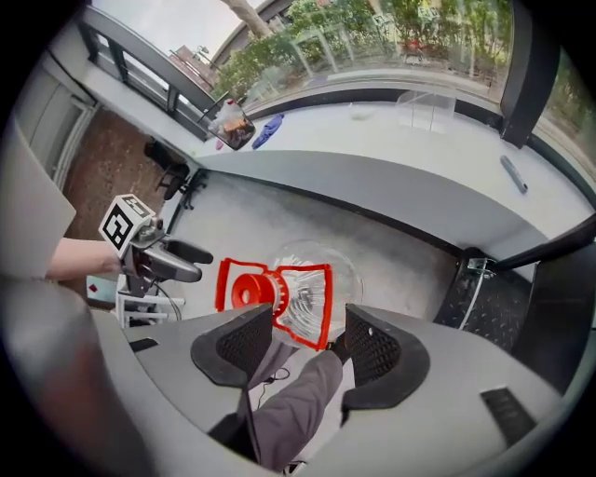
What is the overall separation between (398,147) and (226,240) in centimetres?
122.8

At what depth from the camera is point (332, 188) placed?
1.768 feet

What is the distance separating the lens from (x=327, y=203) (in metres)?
0.74

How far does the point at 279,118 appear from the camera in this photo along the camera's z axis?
1.802 ft

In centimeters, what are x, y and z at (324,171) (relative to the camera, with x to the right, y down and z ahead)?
(6.8, -23.5, 45.5)

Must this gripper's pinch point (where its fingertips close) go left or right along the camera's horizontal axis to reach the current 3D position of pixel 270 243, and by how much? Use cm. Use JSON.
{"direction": "left", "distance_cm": 20.5}

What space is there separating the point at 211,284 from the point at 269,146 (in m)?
1.13

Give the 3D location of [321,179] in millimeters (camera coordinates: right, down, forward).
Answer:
(66, -235, 517)

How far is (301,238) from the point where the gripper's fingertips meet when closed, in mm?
654

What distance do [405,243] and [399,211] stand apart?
18.9 centimetres

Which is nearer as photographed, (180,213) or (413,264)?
(413,264)

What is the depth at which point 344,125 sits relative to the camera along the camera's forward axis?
35.7cm

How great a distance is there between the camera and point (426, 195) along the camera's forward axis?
27.4cm

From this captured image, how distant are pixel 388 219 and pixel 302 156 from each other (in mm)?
409

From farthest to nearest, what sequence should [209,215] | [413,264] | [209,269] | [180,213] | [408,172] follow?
[180,213] → [209,215] → [209,269] → [413,264] → [408,172]

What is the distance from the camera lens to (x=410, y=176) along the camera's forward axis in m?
0.26

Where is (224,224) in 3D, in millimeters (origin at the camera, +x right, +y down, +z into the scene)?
(-732, -135, 1177)

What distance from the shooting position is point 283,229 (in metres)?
0.83

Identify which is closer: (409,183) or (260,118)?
(409,183)

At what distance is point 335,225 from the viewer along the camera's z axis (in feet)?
2.25

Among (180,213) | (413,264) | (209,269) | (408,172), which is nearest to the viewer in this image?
(408,172)

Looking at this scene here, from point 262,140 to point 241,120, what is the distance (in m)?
0.22

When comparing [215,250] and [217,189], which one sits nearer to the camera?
[215,250]

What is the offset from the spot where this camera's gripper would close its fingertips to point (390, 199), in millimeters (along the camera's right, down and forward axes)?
(273, -177, 280)

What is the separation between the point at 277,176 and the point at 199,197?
1.79 meters

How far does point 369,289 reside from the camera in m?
0.53

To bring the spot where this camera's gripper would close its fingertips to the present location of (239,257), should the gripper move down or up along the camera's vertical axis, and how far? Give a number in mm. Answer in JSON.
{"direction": "down", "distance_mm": 76}
